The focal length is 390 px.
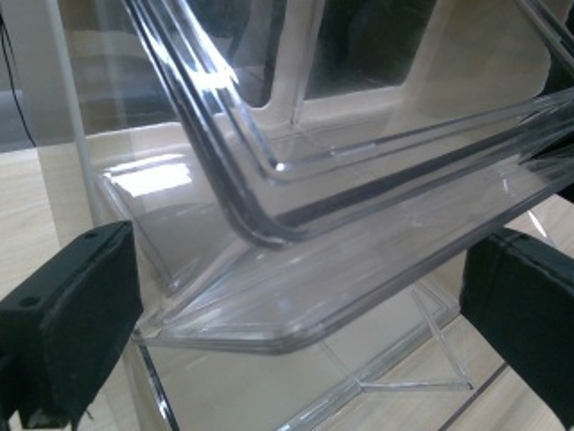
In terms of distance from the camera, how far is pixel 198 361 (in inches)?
9.55

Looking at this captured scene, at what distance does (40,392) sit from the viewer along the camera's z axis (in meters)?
0.062

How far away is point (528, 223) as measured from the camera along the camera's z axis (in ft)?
1.497

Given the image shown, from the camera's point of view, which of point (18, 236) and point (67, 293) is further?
point (18, 236)

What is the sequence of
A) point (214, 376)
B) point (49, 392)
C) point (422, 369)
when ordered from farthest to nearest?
point (422, 369), point (214, 376), point (49, 392)

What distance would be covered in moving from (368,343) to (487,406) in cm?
8.3

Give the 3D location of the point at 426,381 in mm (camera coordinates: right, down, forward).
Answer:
(93, 112, 268)

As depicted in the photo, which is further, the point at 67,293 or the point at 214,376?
the point at 214,376

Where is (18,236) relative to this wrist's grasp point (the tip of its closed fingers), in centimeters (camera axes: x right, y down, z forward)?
(-21.2, 0.9, 17.5)

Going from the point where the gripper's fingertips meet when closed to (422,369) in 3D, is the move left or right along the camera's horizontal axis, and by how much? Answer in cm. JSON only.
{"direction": "right", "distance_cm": 9.2}

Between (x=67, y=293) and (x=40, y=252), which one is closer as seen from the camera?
(x=67, y=293)

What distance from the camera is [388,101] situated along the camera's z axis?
0.303 metres

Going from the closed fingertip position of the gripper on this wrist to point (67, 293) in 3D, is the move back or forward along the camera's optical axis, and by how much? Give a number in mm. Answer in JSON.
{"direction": "back", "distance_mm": 49}

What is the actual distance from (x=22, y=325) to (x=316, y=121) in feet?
0.760

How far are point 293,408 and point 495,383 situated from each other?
0.149 m

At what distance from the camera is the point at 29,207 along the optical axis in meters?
0.314

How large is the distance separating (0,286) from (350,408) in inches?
9.68

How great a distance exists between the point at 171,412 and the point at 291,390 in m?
0.073

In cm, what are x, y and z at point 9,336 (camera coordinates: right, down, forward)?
(-4.5, 2.0, 5.9)

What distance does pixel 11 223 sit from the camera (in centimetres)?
29.7

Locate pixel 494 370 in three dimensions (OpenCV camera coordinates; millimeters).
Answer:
(147, 111, 287)

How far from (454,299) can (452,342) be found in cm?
4.2

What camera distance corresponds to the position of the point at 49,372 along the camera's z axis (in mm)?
61

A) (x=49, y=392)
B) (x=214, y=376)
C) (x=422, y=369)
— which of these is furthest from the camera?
(x=422, y=369)

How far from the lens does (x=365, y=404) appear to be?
0.246 meters

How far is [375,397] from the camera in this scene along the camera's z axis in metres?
0.252

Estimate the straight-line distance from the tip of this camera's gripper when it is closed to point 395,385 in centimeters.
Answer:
19.4
